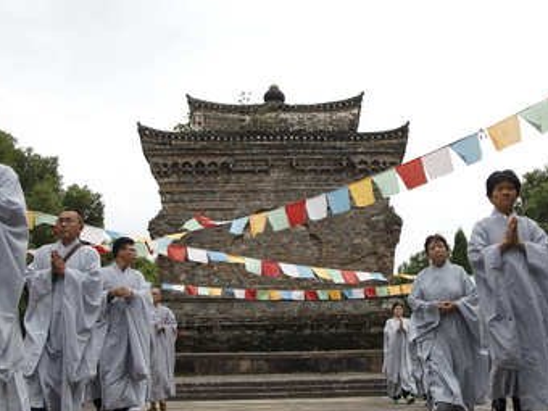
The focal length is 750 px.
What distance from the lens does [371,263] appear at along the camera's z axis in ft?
89.3

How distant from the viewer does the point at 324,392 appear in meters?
15.0

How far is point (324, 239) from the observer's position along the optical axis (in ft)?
90.4

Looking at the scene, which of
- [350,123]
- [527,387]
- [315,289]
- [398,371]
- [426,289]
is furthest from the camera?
[350,123]

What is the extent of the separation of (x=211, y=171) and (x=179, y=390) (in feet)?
45.8

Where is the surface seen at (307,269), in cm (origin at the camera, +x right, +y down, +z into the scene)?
(84, 163, 1872)

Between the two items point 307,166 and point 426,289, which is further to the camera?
point 307,166

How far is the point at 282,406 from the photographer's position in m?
11.0

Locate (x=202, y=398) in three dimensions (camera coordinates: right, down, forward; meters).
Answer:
(-1.45, 3.92, 15.08)

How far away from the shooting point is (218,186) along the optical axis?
28328 mm

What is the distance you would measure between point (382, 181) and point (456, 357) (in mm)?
3332

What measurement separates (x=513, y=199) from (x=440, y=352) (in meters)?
1.64

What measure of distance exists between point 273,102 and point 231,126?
227 cm

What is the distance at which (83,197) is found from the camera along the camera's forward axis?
31.6 m

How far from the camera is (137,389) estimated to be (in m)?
7.58

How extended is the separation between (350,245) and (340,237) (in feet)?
1.60

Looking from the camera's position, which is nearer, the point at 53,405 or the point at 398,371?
the point at 53,405

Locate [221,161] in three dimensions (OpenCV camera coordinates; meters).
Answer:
(-1.96, -1.64, 28.40)

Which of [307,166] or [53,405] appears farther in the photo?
[307,166]

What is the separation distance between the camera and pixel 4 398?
154 inches

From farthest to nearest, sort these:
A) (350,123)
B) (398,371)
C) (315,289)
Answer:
(350,123), (315,289), (398,371)

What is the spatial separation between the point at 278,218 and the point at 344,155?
16943 mm

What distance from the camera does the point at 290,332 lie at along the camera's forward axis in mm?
23245
